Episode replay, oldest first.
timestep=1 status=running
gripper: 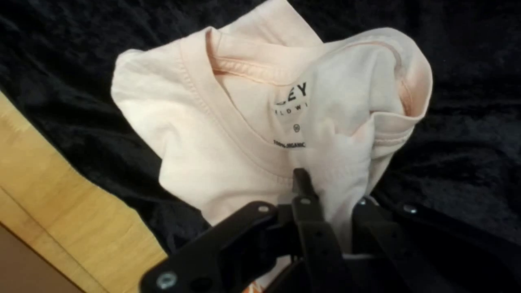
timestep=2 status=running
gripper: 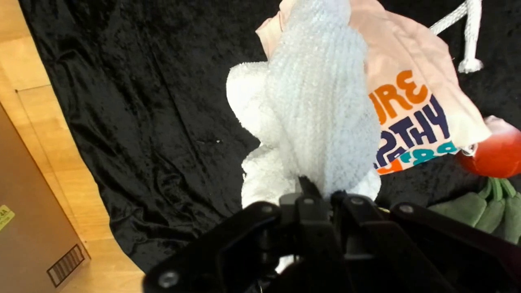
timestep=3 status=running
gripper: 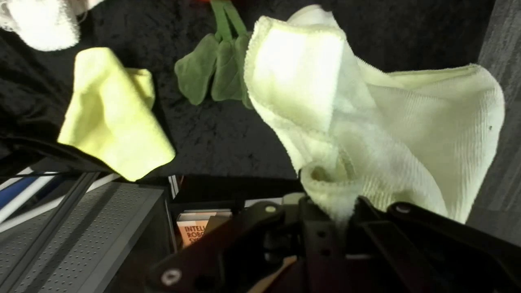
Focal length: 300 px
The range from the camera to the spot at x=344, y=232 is 4.7 inches.
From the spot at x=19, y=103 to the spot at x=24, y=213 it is 39.1 inches.
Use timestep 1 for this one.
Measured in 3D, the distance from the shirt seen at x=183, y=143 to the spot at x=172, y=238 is 4.3 inches.
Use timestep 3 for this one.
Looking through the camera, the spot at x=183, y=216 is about 40.1 inches away.
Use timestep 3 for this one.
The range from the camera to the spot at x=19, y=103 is 17.1 inches.
